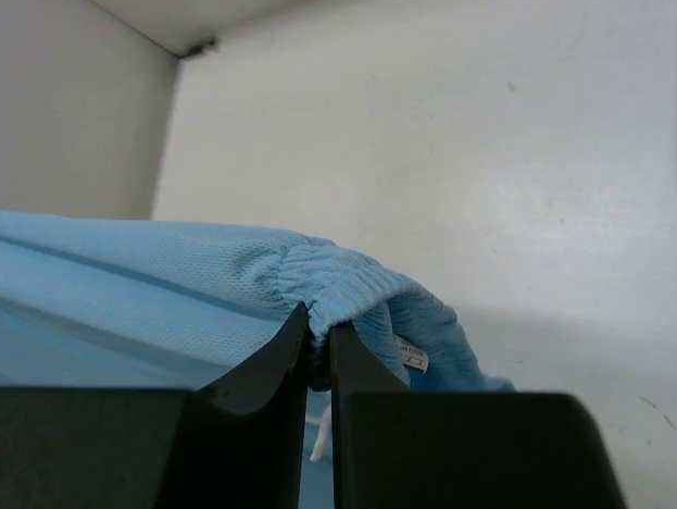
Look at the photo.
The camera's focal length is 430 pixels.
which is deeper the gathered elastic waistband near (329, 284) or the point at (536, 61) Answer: the point at (536, 61)
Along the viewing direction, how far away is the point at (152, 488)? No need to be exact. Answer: 3 cm
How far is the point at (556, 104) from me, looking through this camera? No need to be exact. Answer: 48 cm
